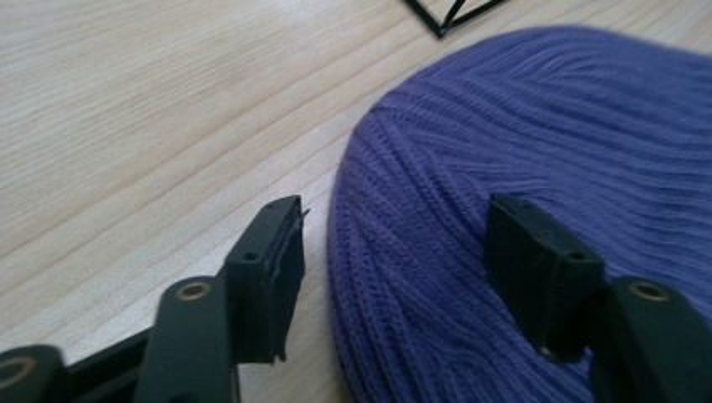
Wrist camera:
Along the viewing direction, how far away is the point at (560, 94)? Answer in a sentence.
The point at (560, 94) appears at a camera distance of 14.0cm.
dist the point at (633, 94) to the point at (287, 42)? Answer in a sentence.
Going straight from the point at (633, 94) to the point at (287, 42) covers 14.4cm.
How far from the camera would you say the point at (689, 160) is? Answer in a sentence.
The point at (689, 160) has a depth from the camera of 13.5cm.
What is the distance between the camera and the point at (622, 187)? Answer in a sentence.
From the lens, the point at (622, 187) is about 12.9cm away.
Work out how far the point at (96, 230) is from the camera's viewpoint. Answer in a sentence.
The point at (96, 230) appears at a camera distance of 12.1cm.
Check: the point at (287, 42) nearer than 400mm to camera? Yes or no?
Yes
